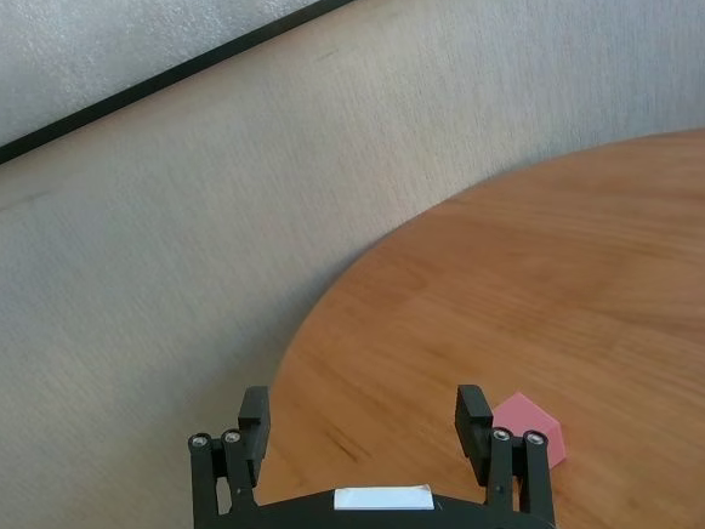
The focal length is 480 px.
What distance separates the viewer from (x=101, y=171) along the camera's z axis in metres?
0.422

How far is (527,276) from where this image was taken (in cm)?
40.7

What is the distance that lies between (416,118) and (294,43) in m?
0.155

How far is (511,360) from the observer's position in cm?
33.7

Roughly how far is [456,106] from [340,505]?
507 mm

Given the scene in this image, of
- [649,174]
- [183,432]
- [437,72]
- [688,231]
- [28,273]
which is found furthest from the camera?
[183,432]

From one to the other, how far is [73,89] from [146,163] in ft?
0.275

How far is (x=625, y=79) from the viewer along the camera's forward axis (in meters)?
0.618

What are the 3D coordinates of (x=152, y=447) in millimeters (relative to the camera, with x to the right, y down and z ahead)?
(-235, 214, 542)

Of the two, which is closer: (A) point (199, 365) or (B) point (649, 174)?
(B) point (649, 174)

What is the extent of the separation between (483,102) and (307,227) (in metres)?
0.247

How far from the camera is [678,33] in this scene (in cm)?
62.5

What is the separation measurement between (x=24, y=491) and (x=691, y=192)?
72.8 cm

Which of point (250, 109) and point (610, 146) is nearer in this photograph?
point (250, 109)

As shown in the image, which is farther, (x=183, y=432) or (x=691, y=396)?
(x=183, y=432)

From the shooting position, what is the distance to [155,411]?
1.734 feet

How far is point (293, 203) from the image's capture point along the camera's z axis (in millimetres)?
505

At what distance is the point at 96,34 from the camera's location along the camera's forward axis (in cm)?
36.8

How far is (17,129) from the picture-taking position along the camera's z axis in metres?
0.367

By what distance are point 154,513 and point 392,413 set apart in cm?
42.0

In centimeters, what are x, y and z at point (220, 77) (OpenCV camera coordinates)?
(-12.1, -17.2, 43.3)

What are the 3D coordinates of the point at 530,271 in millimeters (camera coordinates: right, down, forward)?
(152, 6, 412)

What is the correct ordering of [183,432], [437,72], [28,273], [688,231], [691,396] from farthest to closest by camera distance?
[183,432] > [437,72] > [28,273] > [688,231] > [691,396]
